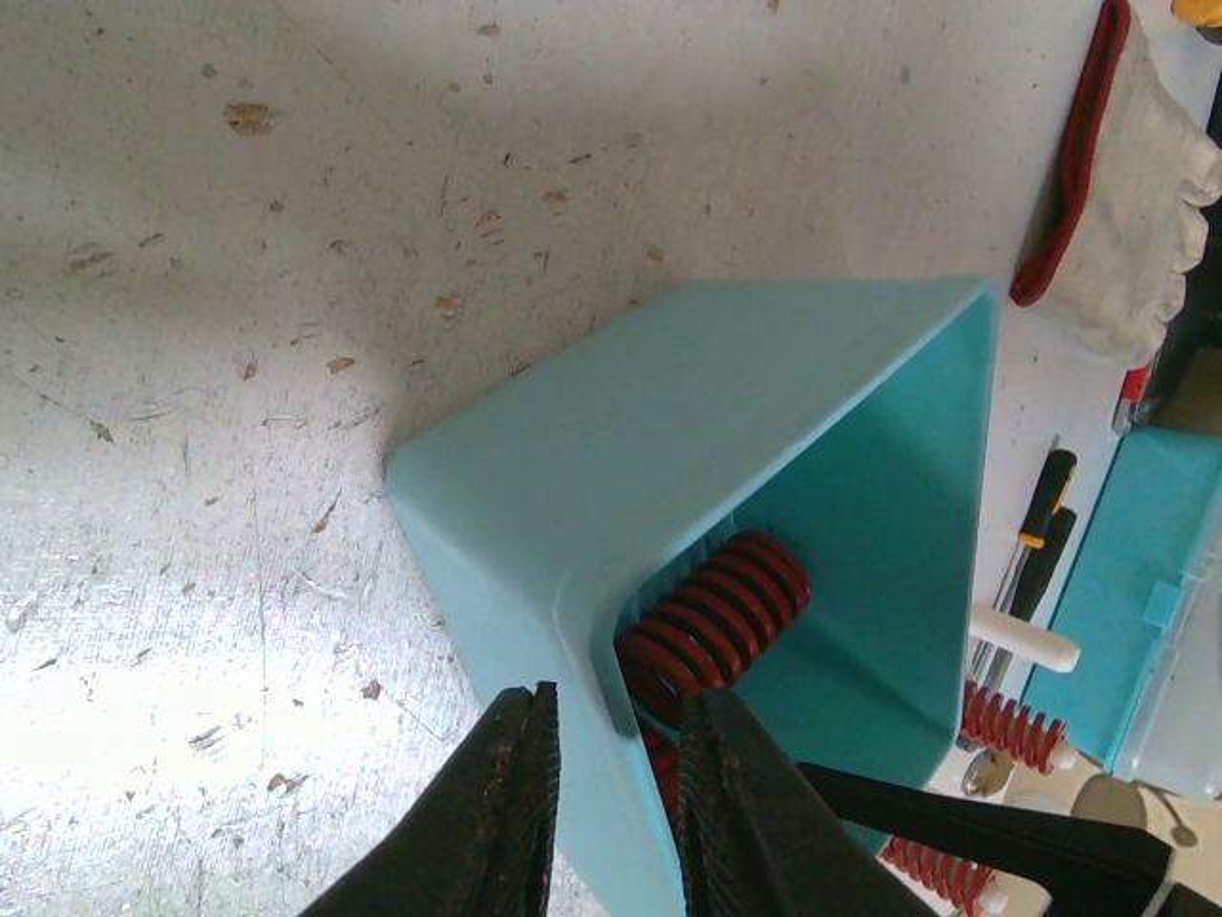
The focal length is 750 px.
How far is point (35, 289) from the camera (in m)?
0.098
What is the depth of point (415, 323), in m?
0.138
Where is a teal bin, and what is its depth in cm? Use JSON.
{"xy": [812, 411], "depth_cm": 11.7}
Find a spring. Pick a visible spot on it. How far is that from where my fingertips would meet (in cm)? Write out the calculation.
Where the fingertips would meet: pixel (629, 729), depth ≈ 9.5 cm
Spring: pixel (999, 725), depth ≈ 38.6 cm
Ahead = object depth - fingertip depth = 38.6 - 9.5 = 29.1 cm
Right of the fingertips ≈ 19.6 cm
Down from the fingertips ≈ 10.1 cm
Total distance = √(ahead² + right² + down²) = √(29.1² + 19.6² + 10.1²) = 36.5 cm
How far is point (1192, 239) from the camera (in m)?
0.450
